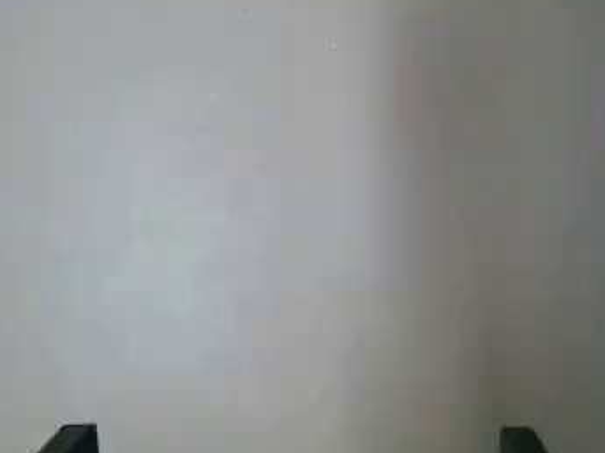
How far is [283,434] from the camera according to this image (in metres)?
0.68

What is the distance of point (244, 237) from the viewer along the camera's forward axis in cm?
63.3

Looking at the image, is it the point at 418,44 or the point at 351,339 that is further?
the point at 351,339

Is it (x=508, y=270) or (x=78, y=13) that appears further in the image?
(x=508, y=270)

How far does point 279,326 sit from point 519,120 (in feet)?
0.96

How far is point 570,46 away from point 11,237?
53.1cm

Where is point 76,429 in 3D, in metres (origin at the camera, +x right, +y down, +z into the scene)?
(-0.044, 0.040, 0.136)

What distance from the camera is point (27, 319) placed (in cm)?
65.5

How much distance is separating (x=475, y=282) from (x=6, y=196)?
436mm

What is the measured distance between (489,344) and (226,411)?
0.859ft

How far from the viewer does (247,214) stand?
628mm

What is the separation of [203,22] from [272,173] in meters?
0.14

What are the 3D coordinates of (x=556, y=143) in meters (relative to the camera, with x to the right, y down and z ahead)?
(0.230, -0.075, 0.607)

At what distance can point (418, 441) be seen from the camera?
674 mm

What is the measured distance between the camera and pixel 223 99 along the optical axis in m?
0.60

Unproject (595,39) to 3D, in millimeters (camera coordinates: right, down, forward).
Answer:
(258, -165, 586)

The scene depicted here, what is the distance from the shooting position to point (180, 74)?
601 mm

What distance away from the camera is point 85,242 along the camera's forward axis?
637 mm

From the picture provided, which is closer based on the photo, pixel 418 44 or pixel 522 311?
pixel 418 44

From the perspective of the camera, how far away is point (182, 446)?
681 millimetres

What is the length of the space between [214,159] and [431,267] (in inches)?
8.74
